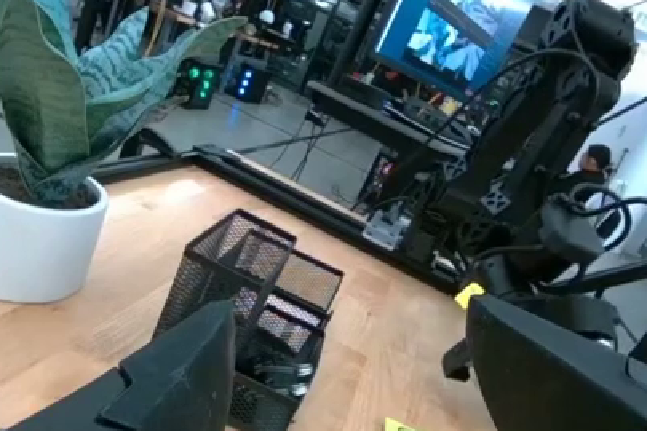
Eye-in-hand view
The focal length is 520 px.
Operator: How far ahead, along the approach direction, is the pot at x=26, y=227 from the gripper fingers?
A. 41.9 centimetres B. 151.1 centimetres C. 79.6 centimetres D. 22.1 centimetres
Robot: D.
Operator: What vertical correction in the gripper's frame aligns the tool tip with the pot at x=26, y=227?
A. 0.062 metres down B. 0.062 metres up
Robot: A.
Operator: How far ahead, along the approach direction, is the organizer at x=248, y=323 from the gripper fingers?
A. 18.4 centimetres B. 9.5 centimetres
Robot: A.
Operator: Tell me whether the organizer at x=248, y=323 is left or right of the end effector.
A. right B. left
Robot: B.
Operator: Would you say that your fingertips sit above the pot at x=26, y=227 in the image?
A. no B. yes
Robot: A.
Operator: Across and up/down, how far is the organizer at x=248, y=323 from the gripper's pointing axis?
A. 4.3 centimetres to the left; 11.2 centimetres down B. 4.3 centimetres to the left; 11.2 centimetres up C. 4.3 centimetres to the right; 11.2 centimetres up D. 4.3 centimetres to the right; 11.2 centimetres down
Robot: A.
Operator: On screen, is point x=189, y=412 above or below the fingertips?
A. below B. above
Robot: A.
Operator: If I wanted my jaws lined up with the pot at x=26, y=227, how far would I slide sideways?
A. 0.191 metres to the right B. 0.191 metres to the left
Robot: B.
